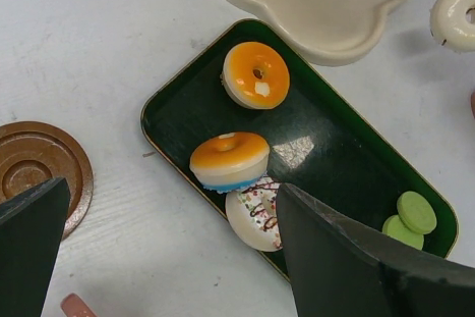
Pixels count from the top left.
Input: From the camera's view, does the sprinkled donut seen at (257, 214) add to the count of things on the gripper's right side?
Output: yes
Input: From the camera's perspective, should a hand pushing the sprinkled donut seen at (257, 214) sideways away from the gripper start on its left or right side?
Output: left
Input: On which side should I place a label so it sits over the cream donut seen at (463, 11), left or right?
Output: right
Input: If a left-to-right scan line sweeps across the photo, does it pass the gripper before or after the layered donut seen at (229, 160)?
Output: before
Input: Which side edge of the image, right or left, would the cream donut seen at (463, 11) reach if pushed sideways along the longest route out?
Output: left
